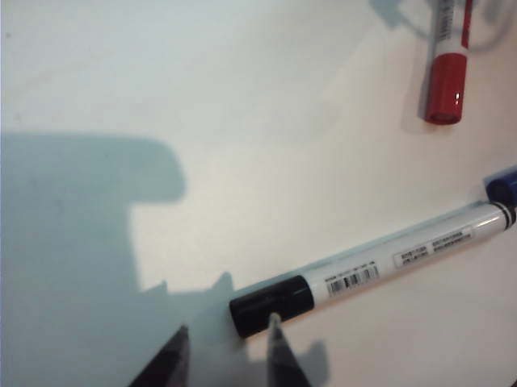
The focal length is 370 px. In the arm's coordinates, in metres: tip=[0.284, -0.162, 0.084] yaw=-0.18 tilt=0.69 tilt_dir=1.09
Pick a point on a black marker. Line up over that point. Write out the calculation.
Black marker: at (367, 272)
Going straight down, the gripper lands at: (209, 307)
Error right in the image: about 0.063 m
Error up in the image: about 0.015 m
Image right, in the arm's axes = (cos(yaw), sin(yaw)) = (cos(-0.18), sin(-0.18)) = (0.984, -0.179)
Image up, in the arm's axes = (-sin(yaw), cos(yaw)) = (0.179, 0.984)
Move = error right * image right + error up * image up = 0.063 * (0.984, -0.179) + 0.015 * (0.179, 0.984) = (0.065, 0.003) m
Goal = tip + move = (0.284, -0.162) + (0.065, 0.003) = (0.349, -0.159) m
Distance to move = sqrt(0.065^2 + 0.003^2) = 0.065 m
Lined up to begin with (within 0.02 m)? 0.065 >= 0.02, so no
